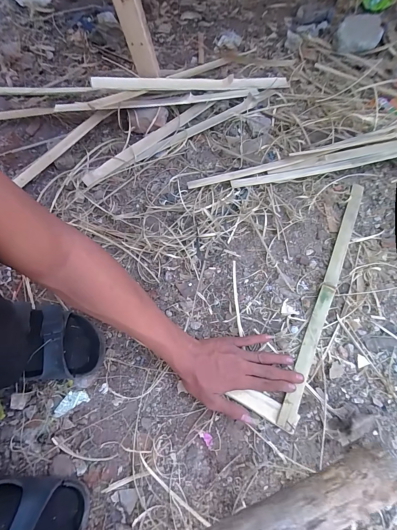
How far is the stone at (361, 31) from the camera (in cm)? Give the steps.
Opposite edges: (334, 33), (383, 33)
Real size ≈ 14.6 cm
Apparent size = 383 − 334 = 49 px
Focal length ≈ 260 px
Distance = focal length × real size ÷ apparent size = 260 × 14.6 ÷ 49 = 77.5 cm
